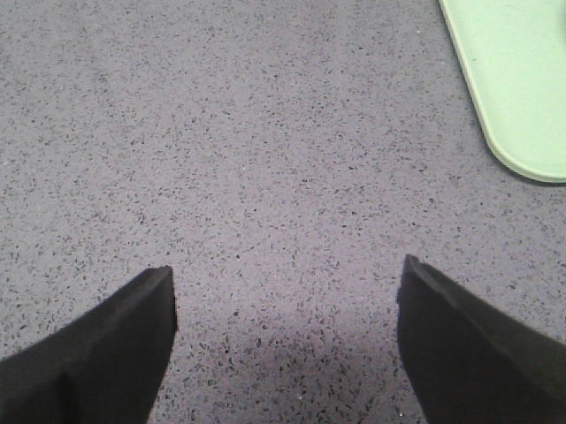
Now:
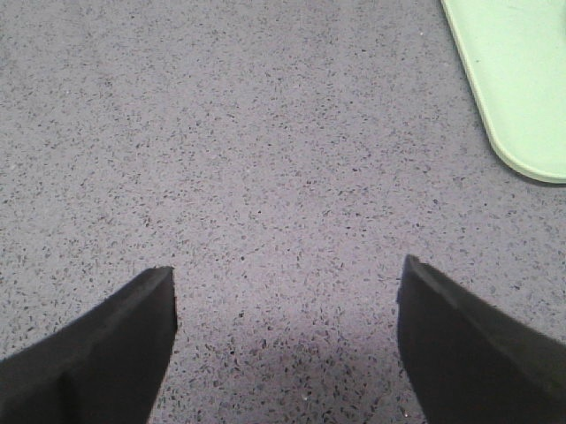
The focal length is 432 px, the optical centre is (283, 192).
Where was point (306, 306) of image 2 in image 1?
[301, 304]
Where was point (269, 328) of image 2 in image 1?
[264, 326]
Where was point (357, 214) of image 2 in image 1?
[353, 212]
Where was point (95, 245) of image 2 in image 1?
[89, 242]
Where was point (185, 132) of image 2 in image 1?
[180, 129]
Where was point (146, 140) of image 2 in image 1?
[141, 137]
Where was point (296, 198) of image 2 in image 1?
[292, 196]
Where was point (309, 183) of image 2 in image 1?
[305, 181]
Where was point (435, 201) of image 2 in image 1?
[431, 200]
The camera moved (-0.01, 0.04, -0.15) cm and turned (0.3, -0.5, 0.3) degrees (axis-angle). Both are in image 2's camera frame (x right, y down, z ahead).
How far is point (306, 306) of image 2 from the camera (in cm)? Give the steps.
In image 1: (301, 304)
Lens distortion: small
With the camera's turn undone = (301, 304) rotated by (-0.3, 0.5, -0.3) degrees = (305, 306)
Shift in x = 305 - 306 = -1 px, too small to triangulate
Estimated depth ≈ 23.4 cm
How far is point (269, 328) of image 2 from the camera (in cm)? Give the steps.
In image 1: (264, 326)
Lens distortion: small
With the camera's turn undone = (264, 326) rotated by (-0.3, 0.5, -0.3) degrees = (268, 329)
Shift in x = 268 - 269 = -1 px, too small to triangulate
Estimated depth ≈ 22.8 cm
